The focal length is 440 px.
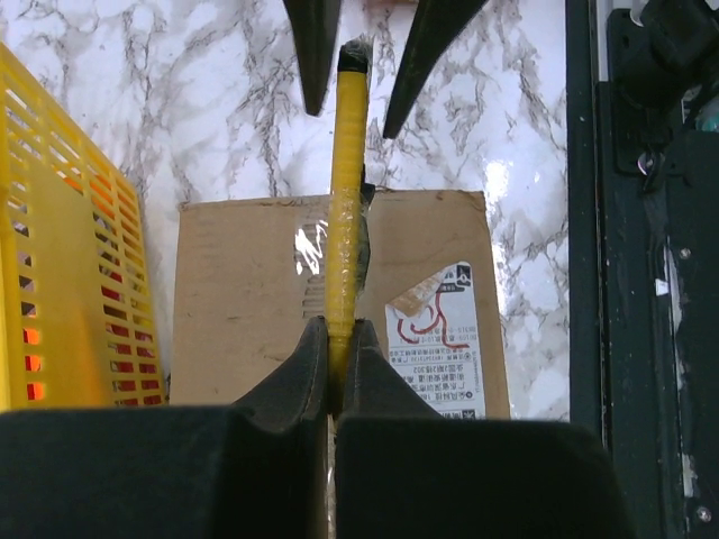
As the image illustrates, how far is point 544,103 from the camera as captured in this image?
1.568 feet

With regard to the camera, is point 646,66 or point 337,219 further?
point 646,66

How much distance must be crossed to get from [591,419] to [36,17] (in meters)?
0.77

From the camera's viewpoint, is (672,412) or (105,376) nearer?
(105,376)

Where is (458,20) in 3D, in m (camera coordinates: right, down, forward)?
(0.023, -0.060, 0.102)

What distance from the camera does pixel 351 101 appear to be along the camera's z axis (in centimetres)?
13.3

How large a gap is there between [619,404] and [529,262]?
0.16 metres

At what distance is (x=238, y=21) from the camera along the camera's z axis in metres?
0.51

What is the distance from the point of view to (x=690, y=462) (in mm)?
396

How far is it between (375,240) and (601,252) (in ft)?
1.00

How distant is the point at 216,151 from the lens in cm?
48.0

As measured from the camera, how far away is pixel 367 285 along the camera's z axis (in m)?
0.25

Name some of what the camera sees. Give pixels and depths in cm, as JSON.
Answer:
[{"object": "box", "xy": [247, 302], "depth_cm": 25.1}]

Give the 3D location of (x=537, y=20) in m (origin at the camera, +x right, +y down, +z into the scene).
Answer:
(0.201, -0.292, 0.500)

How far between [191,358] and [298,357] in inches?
6.45

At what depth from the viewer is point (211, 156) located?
18.85 inches

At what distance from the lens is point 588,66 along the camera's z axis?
489 mm

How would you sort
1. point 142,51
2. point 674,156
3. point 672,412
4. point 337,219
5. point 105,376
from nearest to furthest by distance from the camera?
point 337,219, point 105,376, point 672,412, point 674,156, point 142,51
